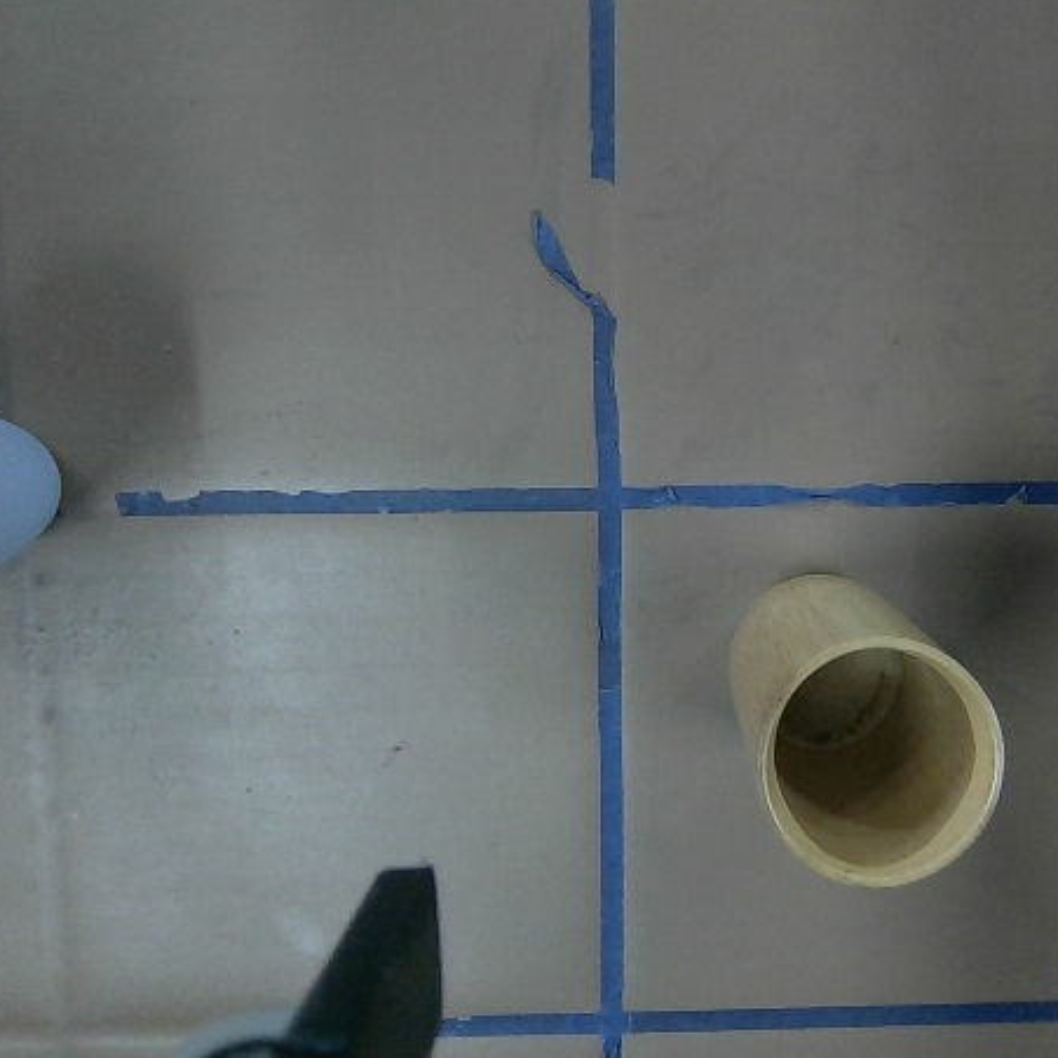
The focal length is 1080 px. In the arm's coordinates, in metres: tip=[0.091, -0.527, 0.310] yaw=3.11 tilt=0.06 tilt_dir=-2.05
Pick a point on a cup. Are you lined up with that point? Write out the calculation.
Cup: pixel (873, 735)
Going straight down, the gripper lands at: (695, 600)
Gap right in the picture ~ 0.075 m
Gap up in the picture ~ -0.056 m
Picture right, in the arm's axes = (cos(yaw), sin(yaw)) = (cos(3.11), sin(3.11)) = (-1.000, 0.032)
Picture up, in the arm's axes = (-sin(yaw), cos(yaw)) = (-0.032, -1.000)
Move = gap right * picture right + gap up * picture up = 0.075 * (-1.000, 0.032) + (-0.056) * (-0.032, -1.000) = (-0.073, 0.058) m
Target = tip + move = (0.091, -0.527) + (-0.073, 0.058) = (0.018, -0.469) m
Distance to move = sqrt((-0.073)**2 + 0.058**2) = 0.093 m
Lined up (within 0.02 m)? 0.093 >= 0.02, so no
